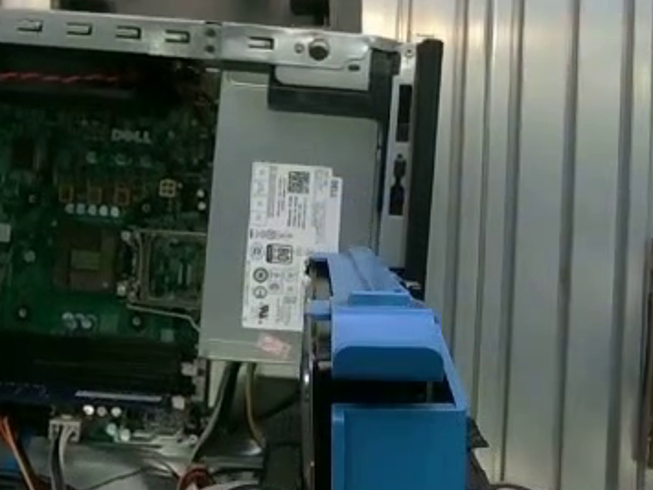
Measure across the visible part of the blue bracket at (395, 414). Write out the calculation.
Actual size ≈ 2.1 cm
Edge pixels: (332, 419), (466, 410)
Size in the image = √((466 − 332)² + (419 − 410)²) = 134 px
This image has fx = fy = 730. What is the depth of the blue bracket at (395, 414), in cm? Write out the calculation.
Depth = focal length × actual size ÷ size in the image = 730 × 2.1 ÷ 134 = 11.4 cm
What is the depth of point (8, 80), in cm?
33.6
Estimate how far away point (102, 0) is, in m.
0.468
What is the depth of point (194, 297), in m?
0.477
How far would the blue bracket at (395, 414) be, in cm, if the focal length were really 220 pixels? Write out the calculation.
Depth = focal length × actual size ÷ size in the image = 220 × 2.1 ÷ 134 = 3.4 cm
